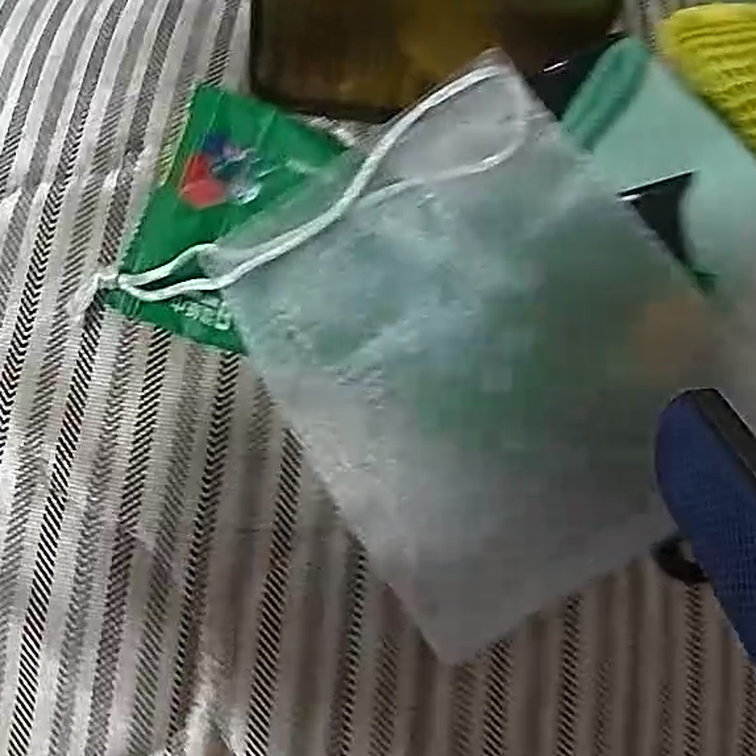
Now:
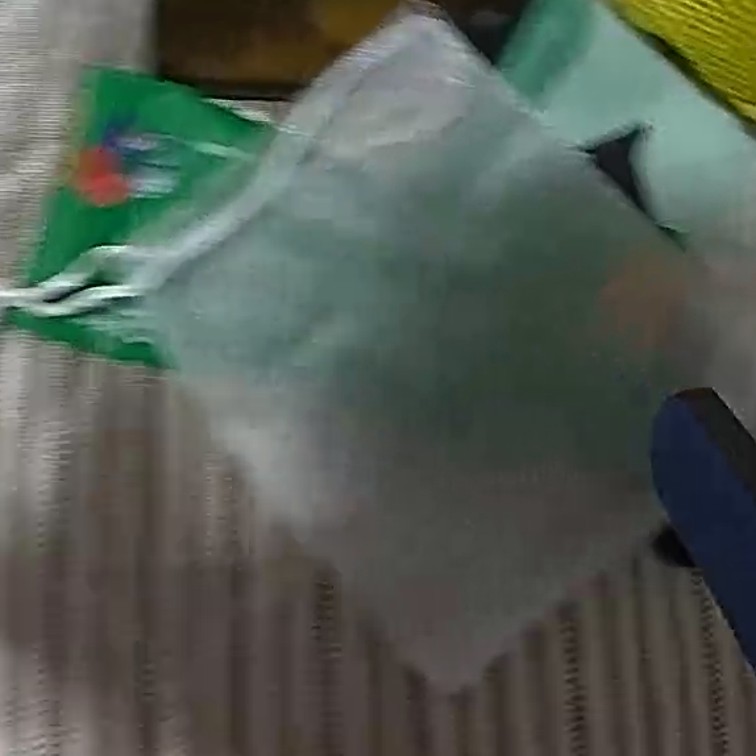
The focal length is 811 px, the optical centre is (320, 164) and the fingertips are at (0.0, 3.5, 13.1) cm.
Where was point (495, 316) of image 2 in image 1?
[535, 337]
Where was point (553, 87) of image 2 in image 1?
[606, 137]
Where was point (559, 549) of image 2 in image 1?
[570, 547]
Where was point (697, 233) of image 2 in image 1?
[727, 278]
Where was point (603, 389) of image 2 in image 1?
[627, 411]
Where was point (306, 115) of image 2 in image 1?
[381, 145]
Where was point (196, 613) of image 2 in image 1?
[244, 567]
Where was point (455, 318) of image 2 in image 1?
[498, 335]
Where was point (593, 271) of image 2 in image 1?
[626, 307]
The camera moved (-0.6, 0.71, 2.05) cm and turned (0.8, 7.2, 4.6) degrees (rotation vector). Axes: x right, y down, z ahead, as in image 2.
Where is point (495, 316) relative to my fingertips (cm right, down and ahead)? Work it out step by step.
Same point in image 1: (535, 337)
Lens distortion: small
Corrected for the turn = (535, 337) rotated by (-0.8, -7.2, -4.6) degrees = (443, 331)
Shift in x = 443 − 495 = -52 px
Pixels from centre = 443 − 320 = 123 px
Depth = (focal length × move right − pixels from centre × move ahead) / shift = (811 × (-0.6) − 123 × 2.05) / (-52) = (-486.6 − 252.15) / (-52) = -738.75 / (-52) = 14.2 cm
Right of the camera = (x − centre x) × depth / focal length = (495 − 320) × 14.2 / 811 = 3.1 cm
Down from the camera = (y − centre y) × depth / focal length = (316 − 164) × 14.2 / 811 = 2.7 cm
Offset = (right, down, depth) − fingertips = (3.1, 2.7, 14.2) − (0.0, 3.5, 13.1) = (3.1, -0.8, 1.1) cm
Between the fingers? maybe
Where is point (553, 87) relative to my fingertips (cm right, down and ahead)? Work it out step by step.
Same point in image 1: (606, 137)
Lens distortion: too large to triangulate
Estimated depth ≈ 15.9 cm
Right of the camera ≈ 4.7 cm
Down from the camera ≈ -1.6 cm
Offset = (right, down, depth) − fingertips = (4.7, -1.6, 15.9) − (0.0, 3.5, 13.1) = (4.7, -5.1, 2.8) cm
Between the fingers? no
